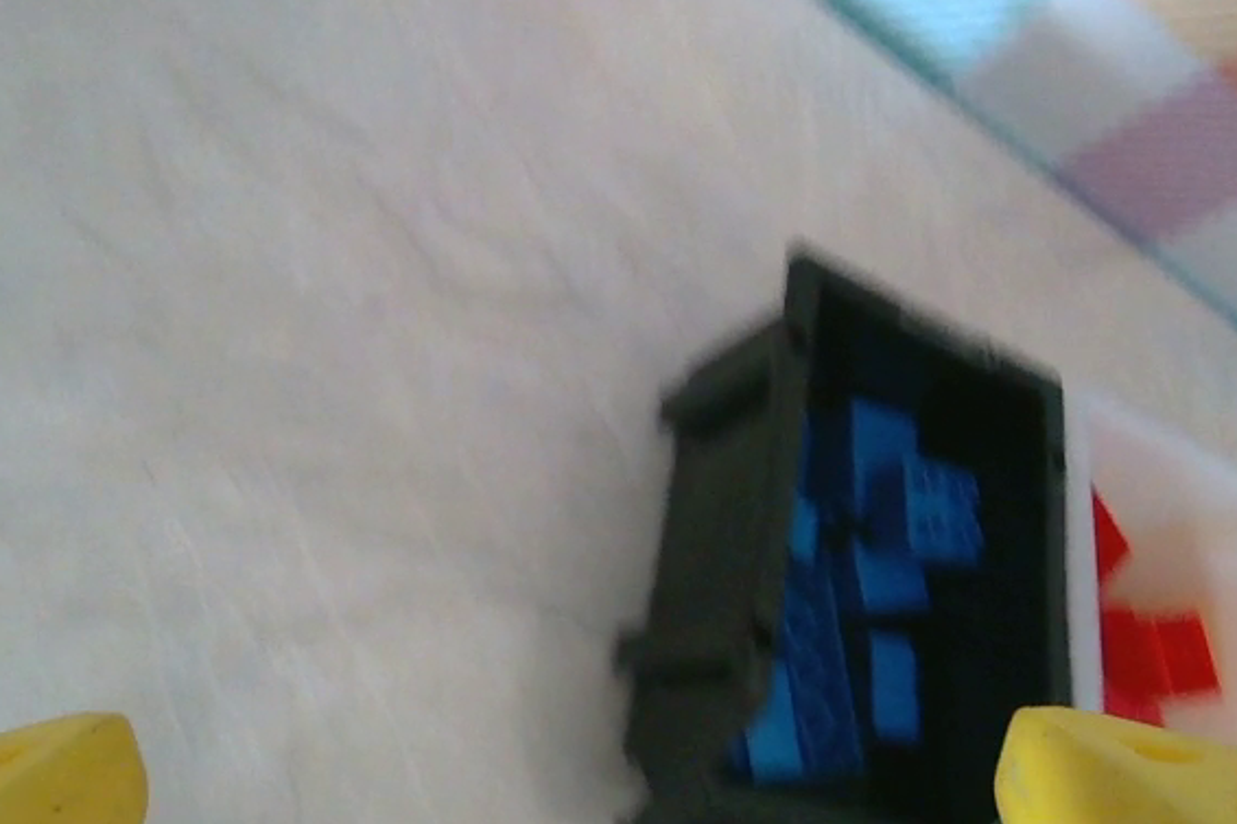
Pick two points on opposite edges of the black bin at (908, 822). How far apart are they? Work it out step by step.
Physical size ~ 12.9 cm
Edges: (663, 535), (1062, 610)
Size in pixels = sqrt((1062 - 663)**2 + (610 - 535)**2) = 406 px
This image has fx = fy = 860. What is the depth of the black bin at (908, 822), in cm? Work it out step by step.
Depth = focal length * physical size / size in pixels = 860 * 12.9 / 406 = 27.3 cm
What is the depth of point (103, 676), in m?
0.225
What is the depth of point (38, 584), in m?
0.225
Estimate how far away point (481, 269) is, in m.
0.310
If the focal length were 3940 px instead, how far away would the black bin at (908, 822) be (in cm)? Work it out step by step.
Depth = focal length * physical size / size in pixels = 3940 * 12.9 / 406 = 125.2 cm
